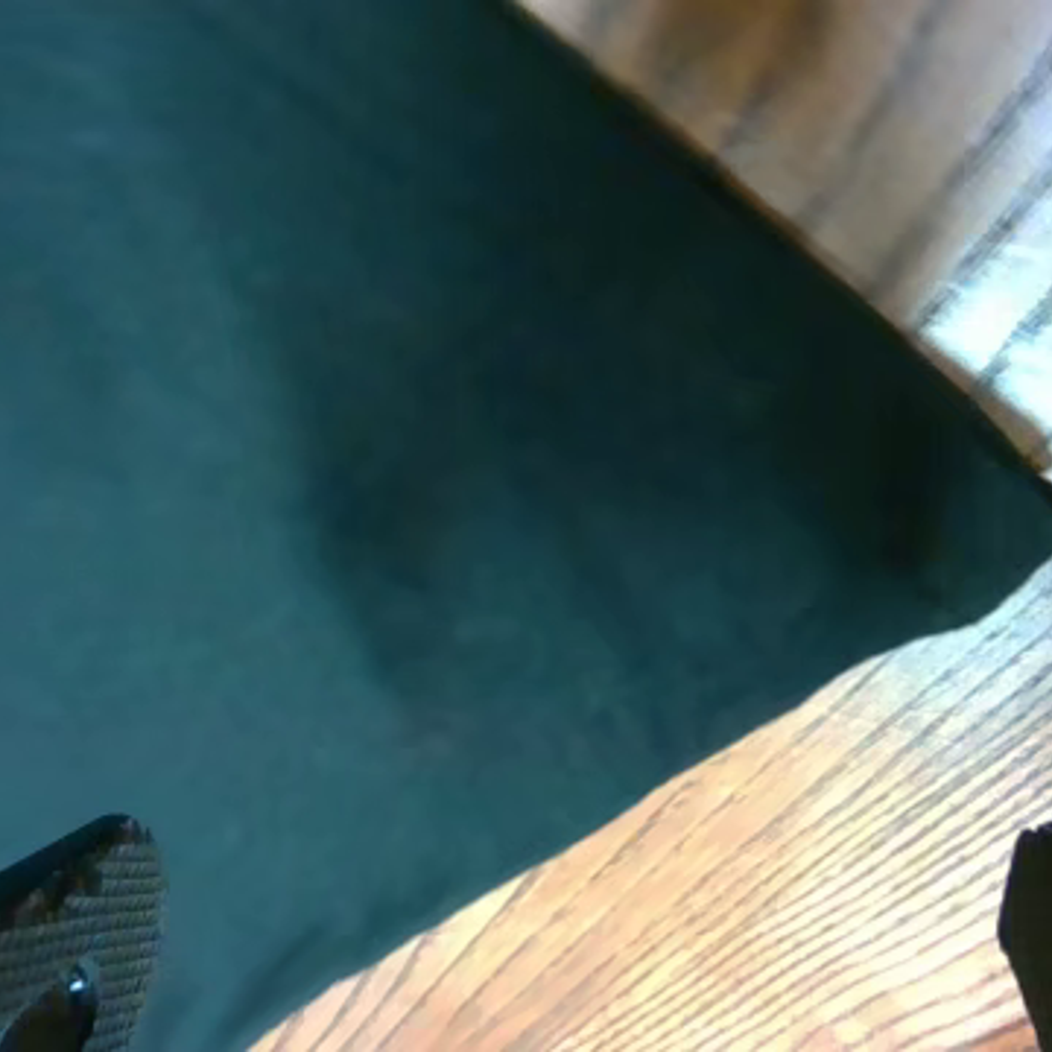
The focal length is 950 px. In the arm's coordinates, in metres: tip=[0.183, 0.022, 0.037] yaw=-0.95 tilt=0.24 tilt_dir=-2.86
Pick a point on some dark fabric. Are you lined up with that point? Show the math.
Dark fabric: pixel (302, 469)
Going straight down, the gripper lands at: (610, 563)
Error right in the picture ≈ -0.043 m
Error up in the picture ≈ 0.012 m
Picture right, in the arm's axes = (cos(yaw), sin(yaw)) = (cos(-0.95), sin(-0.95)) = (0.582, -0.813)
Picture up, in the arm's axes = (-sin(yaw), cos(yaw)) = (0.813, 0.582)
Move = error right × picture right + error up × picture up = -0.043 × (0.582, -0.813) + 0.012 × (0.813, 0.582) = (-0.015, 0.042) m
Goal = tip + move = (0.183, 0.022) + (-0.015, 0.042) = (0.168, 0.064) m
Distance to move = √((-0.015)² + 0.042²) = 0.045 m
Lined up (within 0.02 m)? 0.045 ≥ 0.02, so no
